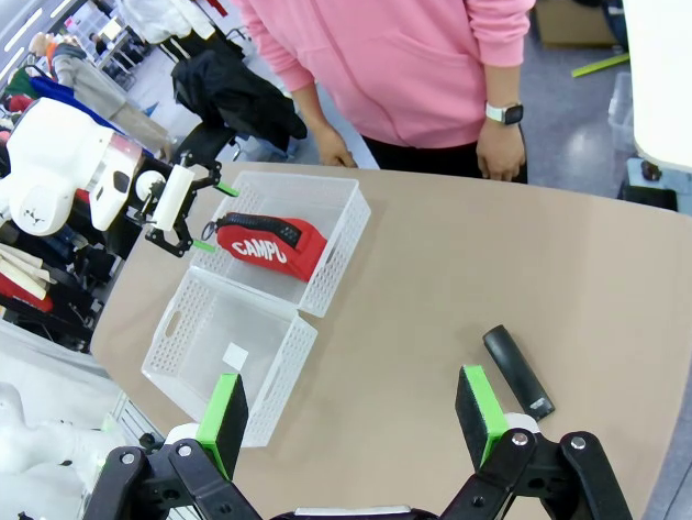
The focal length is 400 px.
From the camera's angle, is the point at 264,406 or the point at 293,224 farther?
the point at 293,224

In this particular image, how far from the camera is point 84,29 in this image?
371.8 cm

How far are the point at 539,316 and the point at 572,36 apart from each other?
196.5cm

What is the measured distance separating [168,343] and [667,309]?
78.5 centimetres

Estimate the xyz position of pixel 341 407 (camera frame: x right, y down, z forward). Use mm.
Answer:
(-7, 201, 520)

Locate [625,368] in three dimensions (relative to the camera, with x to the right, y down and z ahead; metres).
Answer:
(0.320, 0.123, 0.366)

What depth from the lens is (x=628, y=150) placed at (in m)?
1.347

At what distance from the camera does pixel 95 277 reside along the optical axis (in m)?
2.957

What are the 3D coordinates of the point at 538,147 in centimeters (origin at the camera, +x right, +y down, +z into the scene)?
(85.1, -49.8, 157.9)

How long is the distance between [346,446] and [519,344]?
25.8 cm

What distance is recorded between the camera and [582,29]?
1547mm

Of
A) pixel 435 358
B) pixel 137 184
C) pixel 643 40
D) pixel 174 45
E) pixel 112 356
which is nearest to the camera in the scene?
pixel 137 184

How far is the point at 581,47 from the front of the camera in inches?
66.49

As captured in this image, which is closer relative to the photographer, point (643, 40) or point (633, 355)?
point (633, 355)

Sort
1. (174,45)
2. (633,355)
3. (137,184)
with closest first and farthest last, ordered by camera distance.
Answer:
(633,355) → (137,184) → (174,45)

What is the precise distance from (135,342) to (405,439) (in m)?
0.661

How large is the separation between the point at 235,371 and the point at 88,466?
576mm

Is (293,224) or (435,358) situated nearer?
(435,358)

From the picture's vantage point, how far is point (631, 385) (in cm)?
35.4

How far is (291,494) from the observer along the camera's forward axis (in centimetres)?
49.2

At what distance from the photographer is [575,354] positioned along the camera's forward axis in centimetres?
40.5

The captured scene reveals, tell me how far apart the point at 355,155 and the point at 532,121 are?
943 mm

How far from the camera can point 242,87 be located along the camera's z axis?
1.968 m
